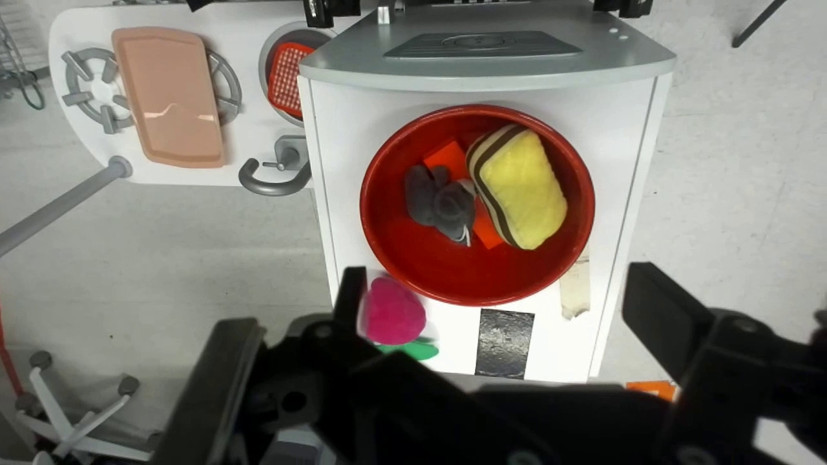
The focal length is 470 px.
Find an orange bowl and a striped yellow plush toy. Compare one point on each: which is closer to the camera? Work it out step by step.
Orange bowl: pixel (478, 276), depth ≈ 38.0 cm
Striped yellow plush toy: pixel (509, 166), depth ≈ 29.5 cm
Depths: 29.5 < 38.0
Closer: striped yellow plush toy
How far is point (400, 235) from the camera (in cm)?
37.2
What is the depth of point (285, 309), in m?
1.723
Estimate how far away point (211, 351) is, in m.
0.107
